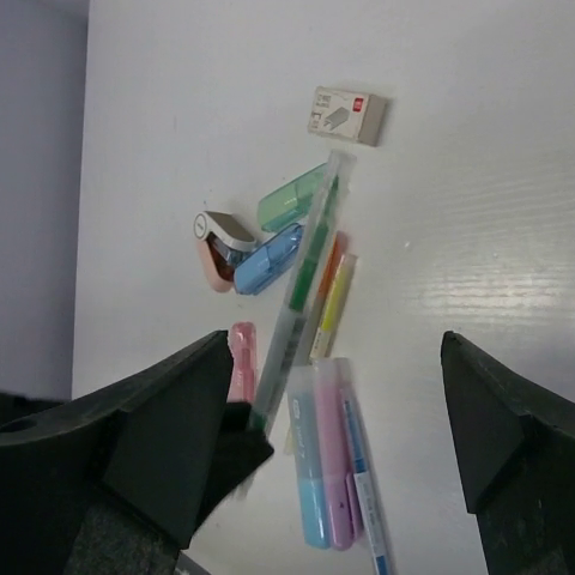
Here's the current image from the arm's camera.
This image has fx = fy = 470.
From the fingertips, the distance to the loose markers near (328, 460) comes to 169 millimetres.
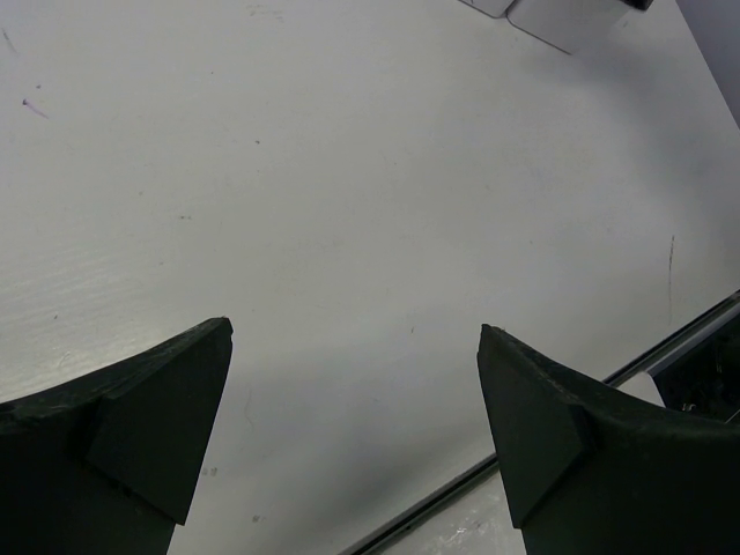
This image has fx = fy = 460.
From the fingertips, the distance to the containers near (555, 17) comes to 441 millimetres.
